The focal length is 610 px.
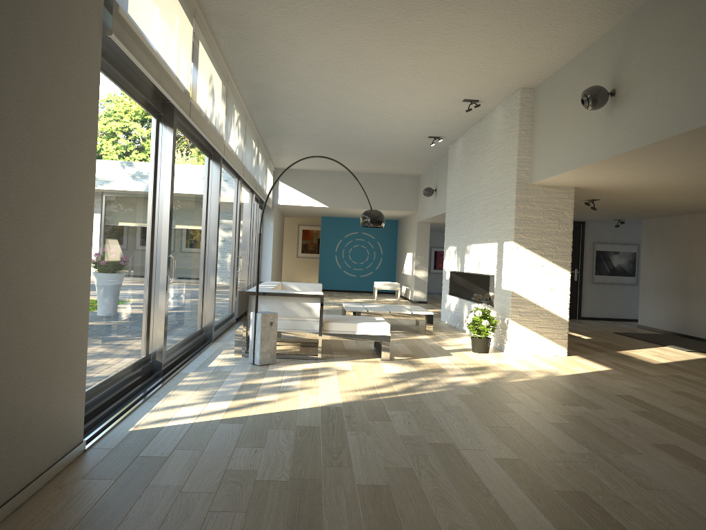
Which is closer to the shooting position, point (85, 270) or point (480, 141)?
point (85, 270)

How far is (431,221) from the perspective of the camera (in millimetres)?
14172

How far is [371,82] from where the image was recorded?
7063 millimetres

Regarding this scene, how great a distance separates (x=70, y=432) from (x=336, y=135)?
26.2 ft

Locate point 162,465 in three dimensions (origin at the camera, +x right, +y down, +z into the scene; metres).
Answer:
(-0.90, 0.98, 2.88)

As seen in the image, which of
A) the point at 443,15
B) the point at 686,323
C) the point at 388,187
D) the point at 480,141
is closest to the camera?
the point at 443,15

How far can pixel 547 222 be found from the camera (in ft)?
23.0

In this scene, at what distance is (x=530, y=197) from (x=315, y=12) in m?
3.31

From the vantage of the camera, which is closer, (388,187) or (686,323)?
(686,323)

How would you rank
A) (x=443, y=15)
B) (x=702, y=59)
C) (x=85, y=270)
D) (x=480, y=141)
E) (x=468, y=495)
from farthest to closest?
1. (x=480, y=141)
2. (x=443, y=15)
3. (x=702, y=59)
4. (x=85, y=270)
5. (x=468, y=495)

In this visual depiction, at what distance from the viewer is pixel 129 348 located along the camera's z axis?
4468mm

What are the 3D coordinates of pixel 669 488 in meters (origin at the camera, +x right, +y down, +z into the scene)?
(1.49, 1.09, 2.88)

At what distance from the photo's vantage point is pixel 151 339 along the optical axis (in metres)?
4.94

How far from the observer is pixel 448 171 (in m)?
10.7

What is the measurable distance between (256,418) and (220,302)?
13.0 ft

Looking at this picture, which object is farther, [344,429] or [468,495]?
[344,429]

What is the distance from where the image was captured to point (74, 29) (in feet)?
8.80

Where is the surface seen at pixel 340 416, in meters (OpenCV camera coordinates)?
(-0.08, 1.02, 3.92)

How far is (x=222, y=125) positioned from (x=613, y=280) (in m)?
8.85

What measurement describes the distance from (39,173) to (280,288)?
5.37m

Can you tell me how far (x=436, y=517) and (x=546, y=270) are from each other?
16.5ft

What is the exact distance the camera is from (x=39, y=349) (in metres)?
2.49

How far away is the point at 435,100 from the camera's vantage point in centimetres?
771
